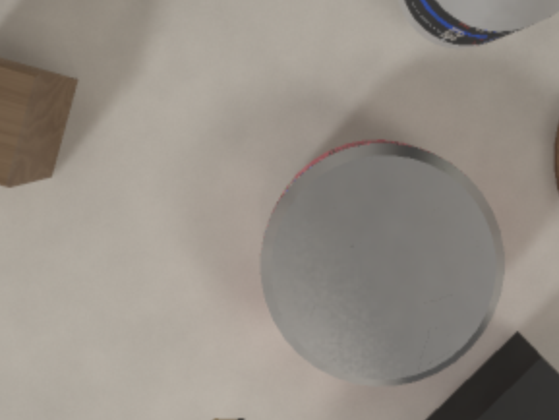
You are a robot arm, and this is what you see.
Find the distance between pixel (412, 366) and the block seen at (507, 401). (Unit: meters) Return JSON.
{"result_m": 0.037}
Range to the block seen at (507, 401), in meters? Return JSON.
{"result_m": 0.250}
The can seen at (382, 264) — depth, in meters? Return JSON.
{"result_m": 0.241}
